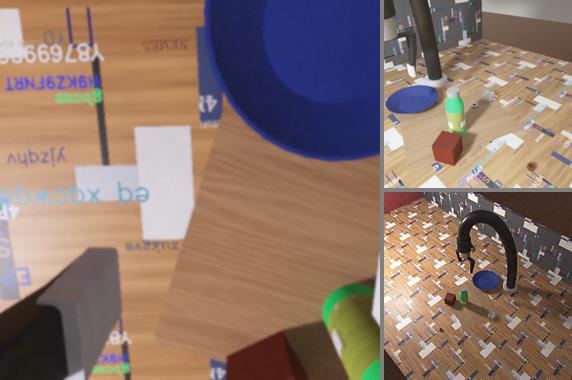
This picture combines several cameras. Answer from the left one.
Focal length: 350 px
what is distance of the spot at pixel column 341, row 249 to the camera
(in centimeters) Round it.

25

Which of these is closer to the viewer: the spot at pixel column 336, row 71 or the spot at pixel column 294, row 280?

spot at pixel column 336, row 71

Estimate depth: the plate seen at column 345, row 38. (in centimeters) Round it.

22

